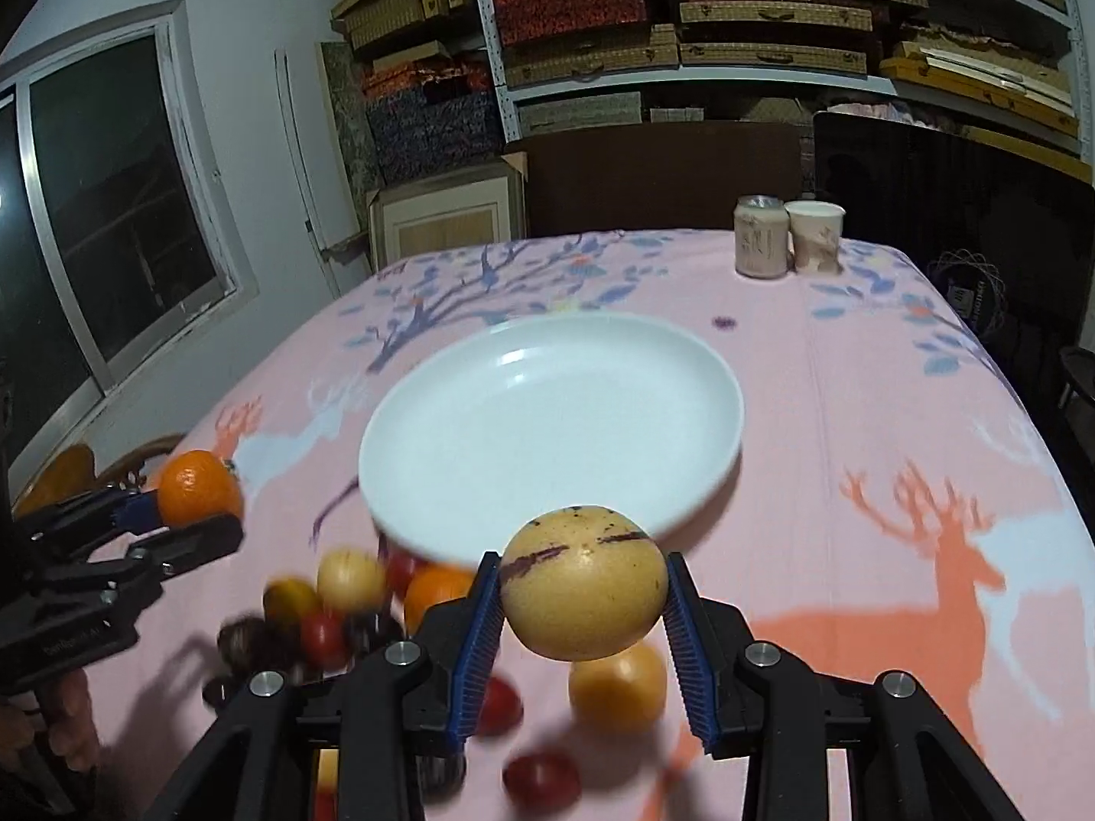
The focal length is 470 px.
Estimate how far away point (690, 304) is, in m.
0.469
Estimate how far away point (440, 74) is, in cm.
133.7
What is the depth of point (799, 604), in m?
0.208
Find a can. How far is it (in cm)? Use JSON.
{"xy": [762, 219], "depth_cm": 45.5}
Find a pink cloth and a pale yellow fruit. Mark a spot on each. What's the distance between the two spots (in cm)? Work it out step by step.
Pink cloth: pixel (894, 517), depth ≈ 23.0 cm
Pale yellow fruit: pixel (583, 579), depth ≈ 9.6 cm
Offset in the image plane ≈ 18.1 cm
Depth offset = 23.0 − 9.6 = 13.4 cm
Distance = √(offset in the image plane² + depth offset²) = √(18.1² + 13.4²) = 22.5 cm
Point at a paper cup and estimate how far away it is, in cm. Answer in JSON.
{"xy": [813, 219], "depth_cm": 44.1}
